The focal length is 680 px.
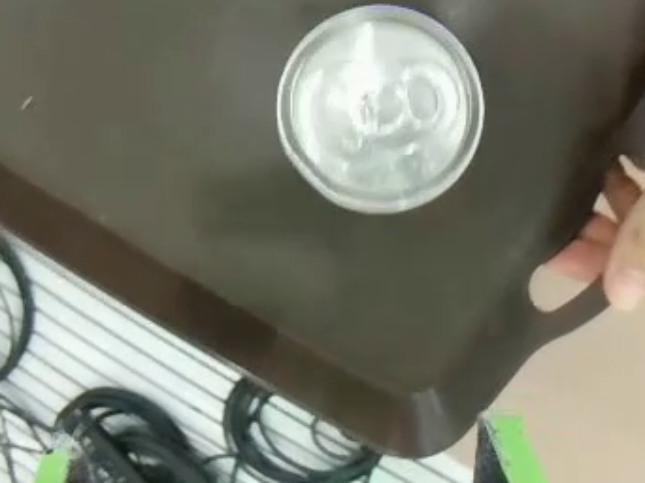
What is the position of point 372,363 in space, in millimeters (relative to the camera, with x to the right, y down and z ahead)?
(25, 62, 346)

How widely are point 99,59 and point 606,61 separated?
9.23 inches

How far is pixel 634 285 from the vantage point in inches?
9.93

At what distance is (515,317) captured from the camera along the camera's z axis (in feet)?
1.037

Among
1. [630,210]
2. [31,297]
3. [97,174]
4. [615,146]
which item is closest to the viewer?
[630,210]

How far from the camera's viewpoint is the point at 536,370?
21.67 inches

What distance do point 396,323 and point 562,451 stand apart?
32.7cm

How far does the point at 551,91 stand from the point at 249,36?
0.449ft

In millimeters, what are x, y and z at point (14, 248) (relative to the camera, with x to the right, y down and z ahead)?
(-358, 6, 742)

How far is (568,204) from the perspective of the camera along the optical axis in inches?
11.98

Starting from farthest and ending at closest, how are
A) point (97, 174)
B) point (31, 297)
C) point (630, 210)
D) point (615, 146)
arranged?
point (31, 297) > point (97, 174) > point (615, 146) > point (630, 210)

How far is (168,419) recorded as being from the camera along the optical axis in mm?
771

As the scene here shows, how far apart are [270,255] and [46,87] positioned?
140mm

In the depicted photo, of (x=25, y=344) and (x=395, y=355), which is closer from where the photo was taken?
(x=395, y=355)

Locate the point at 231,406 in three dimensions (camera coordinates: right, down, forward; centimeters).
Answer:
(-10.3, 18.3, 74.5)

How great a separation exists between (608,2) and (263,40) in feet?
0.509

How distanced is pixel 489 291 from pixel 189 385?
51.8 cm

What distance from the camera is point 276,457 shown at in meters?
0.768

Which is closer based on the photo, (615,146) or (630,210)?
(630,210)

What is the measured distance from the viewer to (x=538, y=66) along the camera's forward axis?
0.286 m

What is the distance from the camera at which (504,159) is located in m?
0.302

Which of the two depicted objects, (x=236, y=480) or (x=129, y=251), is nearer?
(x=129, y=251)

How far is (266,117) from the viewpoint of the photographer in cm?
30.9
